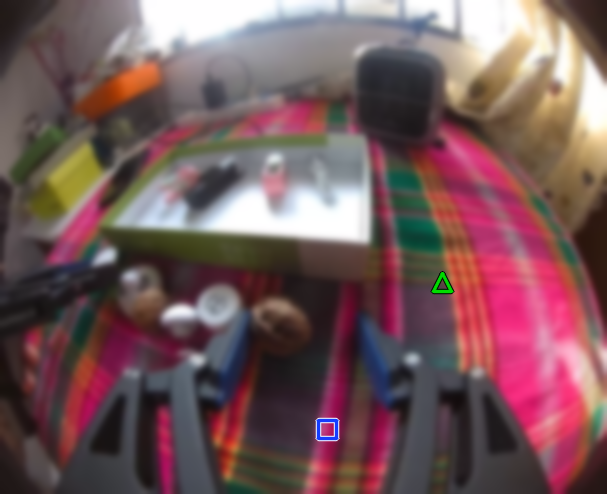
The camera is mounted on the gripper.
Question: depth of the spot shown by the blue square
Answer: Approx. 3.5 in

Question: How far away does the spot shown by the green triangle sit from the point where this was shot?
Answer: Approx. 5.3 in

